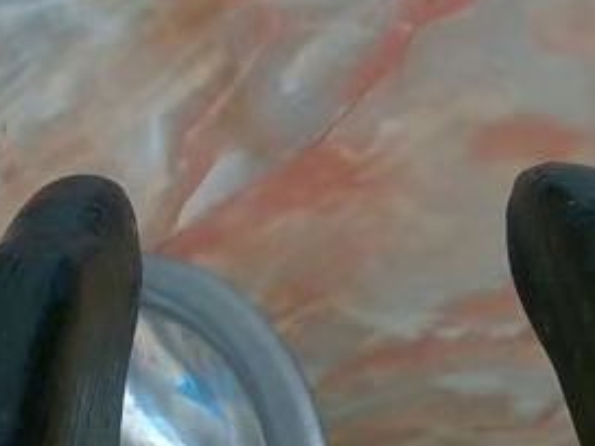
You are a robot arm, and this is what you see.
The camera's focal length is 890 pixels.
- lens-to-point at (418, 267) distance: 19.8 cm.
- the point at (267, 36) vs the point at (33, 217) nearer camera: The point at (33, 217).
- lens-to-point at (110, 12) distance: 34.7 cm.
